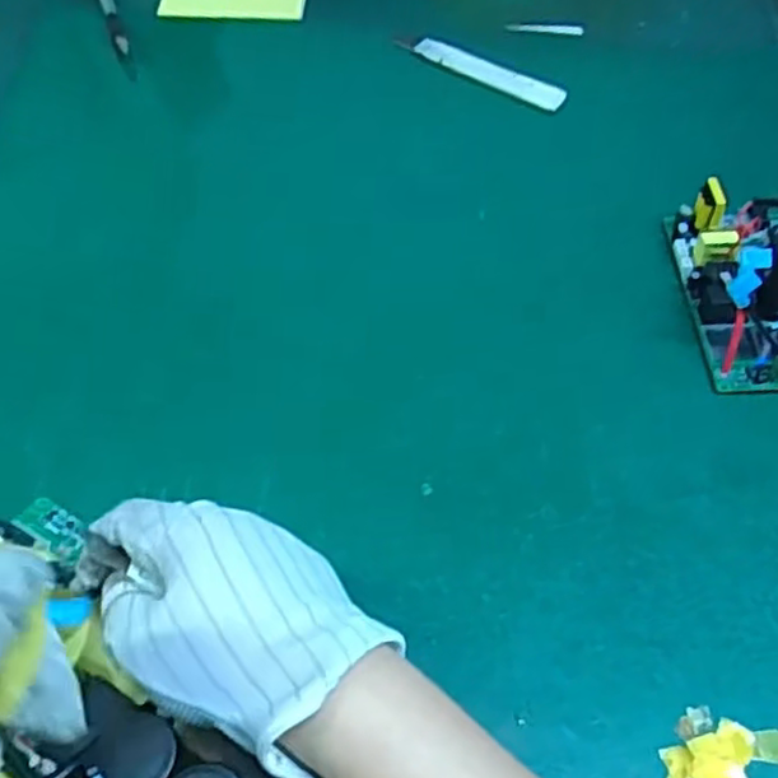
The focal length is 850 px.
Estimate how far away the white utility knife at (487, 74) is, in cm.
61.8
